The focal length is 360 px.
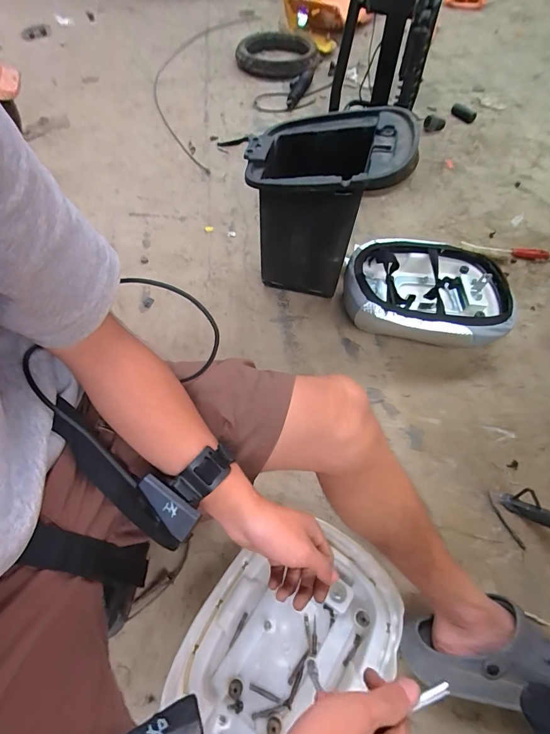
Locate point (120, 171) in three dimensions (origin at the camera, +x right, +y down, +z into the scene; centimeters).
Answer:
(-49.2, -62.2, 113.2)

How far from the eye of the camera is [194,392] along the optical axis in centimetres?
41.4

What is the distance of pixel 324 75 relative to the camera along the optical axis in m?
1.260

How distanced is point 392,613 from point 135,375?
527mm

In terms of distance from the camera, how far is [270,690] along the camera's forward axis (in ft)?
1.670

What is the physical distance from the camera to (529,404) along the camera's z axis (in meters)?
0.750

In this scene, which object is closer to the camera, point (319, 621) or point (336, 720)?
point (336, 720)

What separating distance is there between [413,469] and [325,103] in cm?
120.1

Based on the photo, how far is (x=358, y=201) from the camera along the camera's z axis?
612 millimetres

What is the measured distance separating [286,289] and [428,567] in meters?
0.640

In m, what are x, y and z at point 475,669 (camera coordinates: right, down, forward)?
(0.265, 0.399, 0.470)

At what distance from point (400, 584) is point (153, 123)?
1.503 m

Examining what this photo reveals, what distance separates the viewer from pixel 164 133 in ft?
3.975

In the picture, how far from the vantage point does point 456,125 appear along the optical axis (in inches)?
46.98

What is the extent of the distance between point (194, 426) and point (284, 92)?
136.0cm

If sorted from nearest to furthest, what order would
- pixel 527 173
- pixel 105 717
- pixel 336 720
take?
pixel 336 720 < pixel 105 717 < pixel 527 173

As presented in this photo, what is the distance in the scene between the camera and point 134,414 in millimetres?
356

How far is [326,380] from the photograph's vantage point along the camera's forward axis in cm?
43.0

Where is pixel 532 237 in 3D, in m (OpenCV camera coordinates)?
(0.720, -0.361, 0.994)

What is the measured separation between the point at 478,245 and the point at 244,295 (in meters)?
0.656

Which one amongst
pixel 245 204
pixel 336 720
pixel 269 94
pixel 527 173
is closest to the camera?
pixel 336 720

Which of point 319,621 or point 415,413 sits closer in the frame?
point 319,621
